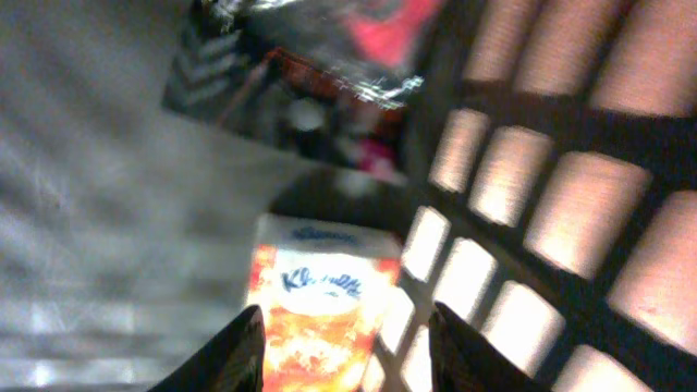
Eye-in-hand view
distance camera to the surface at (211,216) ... 13 centimetres
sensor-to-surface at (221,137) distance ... 12 centimetres
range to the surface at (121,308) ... 14 centimetres
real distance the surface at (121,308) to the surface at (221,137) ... 8 centimetres
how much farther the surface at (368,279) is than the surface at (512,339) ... 4 centimetres
